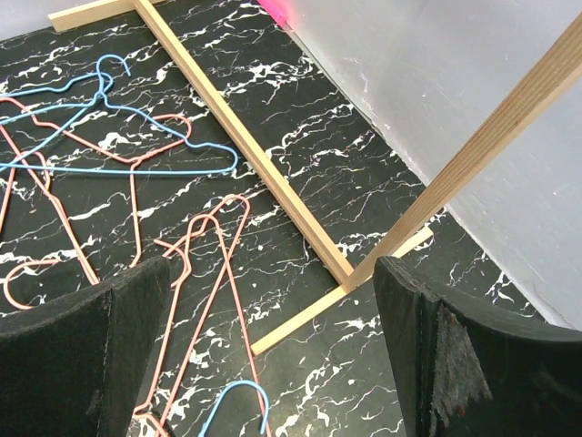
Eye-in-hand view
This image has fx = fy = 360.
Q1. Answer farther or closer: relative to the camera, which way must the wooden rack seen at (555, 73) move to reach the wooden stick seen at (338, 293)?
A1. Farther

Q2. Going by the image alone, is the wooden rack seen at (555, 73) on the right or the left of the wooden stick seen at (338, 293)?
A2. Right

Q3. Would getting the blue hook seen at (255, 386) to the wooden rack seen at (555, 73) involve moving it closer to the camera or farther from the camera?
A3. Closer

